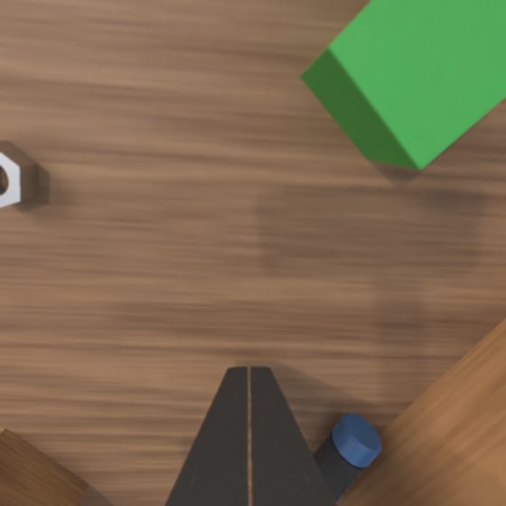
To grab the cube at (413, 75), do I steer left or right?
Right
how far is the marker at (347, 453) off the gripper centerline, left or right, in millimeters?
Right 37 millimeters
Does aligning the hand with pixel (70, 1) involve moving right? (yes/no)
No
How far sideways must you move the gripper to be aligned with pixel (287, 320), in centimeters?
Right 1.4 centimeters
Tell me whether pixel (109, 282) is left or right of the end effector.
Left
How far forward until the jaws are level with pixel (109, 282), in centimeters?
0.6 centimeters
